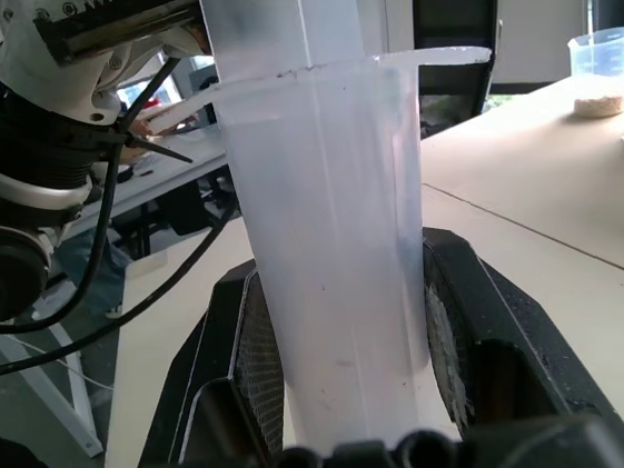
Prompt: How far into the scene is the spot at pixel (0, 19), counting from the camera? No need to be exact.
Response: 18 cm.

Prompt: How much larger is the depth of the spot at pixel (86, 82) than that of the spot at pixel (221, 364)? No need to be exact.
Response: 12 cm.

Prompt: Estimate how far the spot at pixel (345, 51) lies from the spot at pixel (86, 82) in the physical scene. No need to be exact.
Response: 16 cm.

Prompt: Answer this for the image: the spot at pixel (154, 51) closer to the camera than the spot at pixel (345, 51)? Yes or no?
Response: No.

Prompt: How far into the scene is the spot at pixel (236, 100), counting from the camera? No need to be exact.
Response: 7 cm.

Prompt: Camera distance of the spot at pixel (324, 284)? No need to be exact.
Response: 8 cm.

Prompt: Distance, the spot at pixel (324, 284) to the spot at pixel (0, 19)? No need to be exact.
Response: 19 cm.

